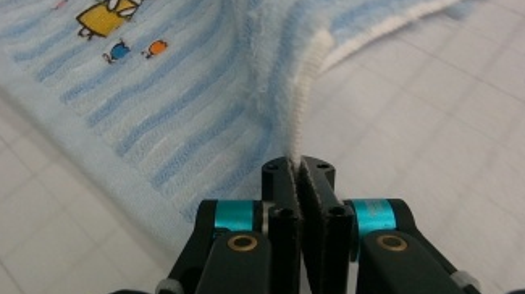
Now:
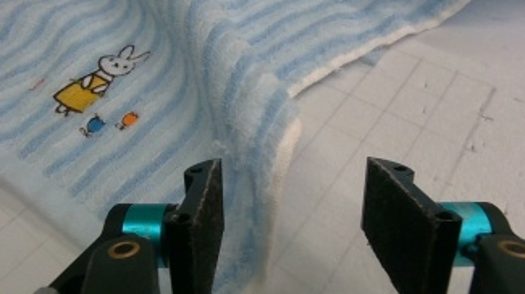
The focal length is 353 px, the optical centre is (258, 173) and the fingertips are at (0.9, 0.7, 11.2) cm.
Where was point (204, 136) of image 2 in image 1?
[240, 71]
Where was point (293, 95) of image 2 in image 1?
[356, 47]
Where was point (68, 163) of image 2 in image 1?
[87, 91]
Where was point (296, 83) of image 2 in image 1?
[363, 32]
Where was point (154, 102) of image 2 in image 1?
[186, 30]
